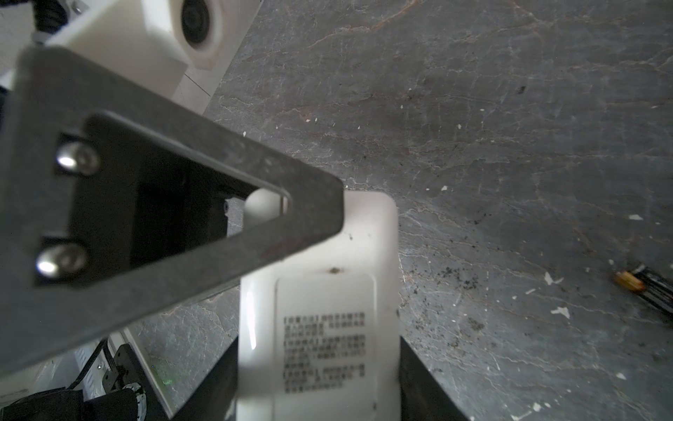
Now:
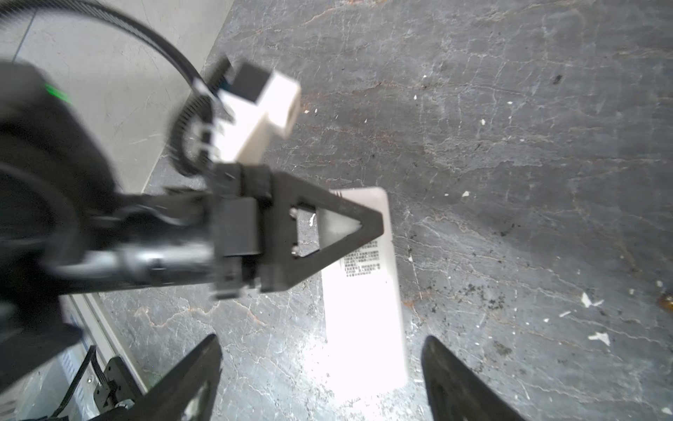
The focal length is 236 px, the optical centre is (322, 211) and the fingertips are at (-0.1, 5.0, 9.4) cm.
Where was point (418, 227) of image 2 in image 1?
[403, 218]
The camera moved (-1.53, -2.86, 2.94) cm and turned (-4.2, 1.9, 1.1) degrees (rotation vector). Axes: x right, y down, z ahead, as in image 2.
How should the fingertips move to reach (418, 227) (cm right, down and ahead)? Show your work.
Same point in image 1: (403, 218)
Lens distortion: small
With the camera's turn undone = (403, 218) rotated by (4.2, -1.9, -1.1) degrees = (394, 199)
Shift in y = 199 − 227 = -28 px
Pixels from centre = 199 − 211 = -12 px
Depth = (focal length × move down − pixels from centre × move ahead) ÷ shift = (236 × (-2.86) − (-12) × 2.94) ÷ (-28) = (-674.96 − (-35.28)) ÷ (-28) = -639.68 ÷ (-28) = 22.8 cm
Right of the camera = (x − centre x) × depth ÷ focal length = (418 − 322) × 22.8 ÷ 236 = 9.3 cm
Down from the camera = (y − centre y) × depth ÷ focal length = (227 − 211) × 22.8 ÷ 236 = 1.5 cm
Offset = (right, down, depth) − fingertips = (9.3, 1.5, 22.8) − (-0.1, 5.0, 9.4) = (9.4, -3.5, 13.4) cm
Would the fingertips close on that exact spot? no
